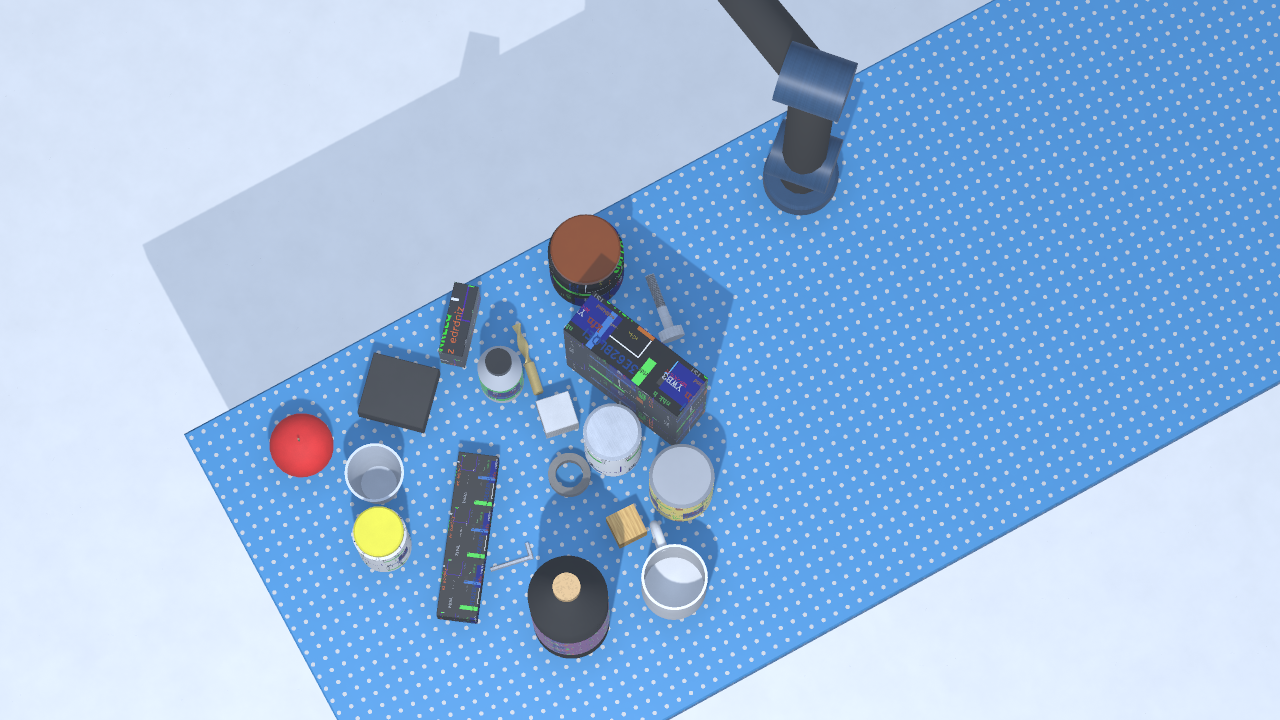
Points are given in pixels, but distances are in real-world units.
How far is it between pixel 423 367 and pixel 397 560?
9.11 inches

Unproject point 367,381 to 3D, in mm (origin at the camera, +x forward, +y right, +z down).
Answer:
(4614, -314, 25)

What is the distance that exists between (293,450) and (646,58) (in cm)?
110.0

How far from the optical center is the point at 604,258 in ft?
14.900

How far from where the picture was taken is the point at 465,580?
4.567m

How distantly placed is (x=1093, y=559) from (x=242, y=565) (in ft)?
3.713

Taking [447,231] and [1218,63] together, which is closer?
[1218,63]

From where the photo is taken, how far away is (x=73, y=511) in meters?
5.338

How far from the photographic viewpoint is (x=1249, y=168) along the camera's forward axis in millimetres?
4693

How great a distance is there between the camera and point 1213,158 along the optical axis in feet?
15.405

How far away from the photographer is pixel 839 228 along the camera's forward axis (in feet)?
15.356

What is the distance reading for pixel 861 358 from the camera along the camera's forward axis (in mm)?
4652

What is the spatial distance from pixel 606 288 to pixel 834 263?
28.1 cm

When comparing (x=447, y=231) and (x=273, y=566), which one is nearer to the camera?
(x=273, y=566)

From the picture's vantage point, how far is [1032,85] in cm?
471.2

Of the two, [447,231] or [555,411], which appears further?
[447,231]

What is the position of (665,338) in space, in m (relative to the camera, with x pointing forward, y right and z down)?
(4.632, 0.030, -0.025)
